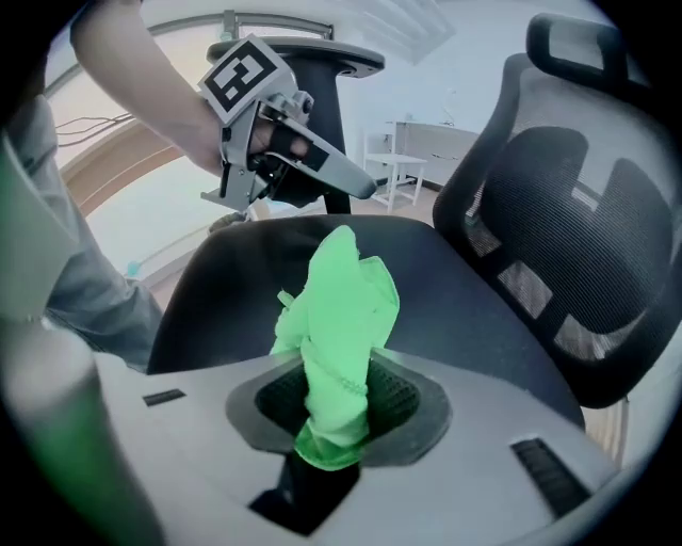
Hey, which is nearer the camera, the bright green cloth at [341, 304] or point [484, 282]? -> The bright green cloth at [341, 304]
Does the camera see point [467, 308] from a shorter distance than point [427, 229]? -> Yep
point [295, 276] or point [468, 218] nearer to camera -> Point [295, 276]
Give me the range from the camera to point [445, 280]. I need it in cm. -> Approx. 21cm
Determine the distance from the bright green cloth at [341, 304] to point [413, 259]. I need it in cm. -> Approx. 18cm
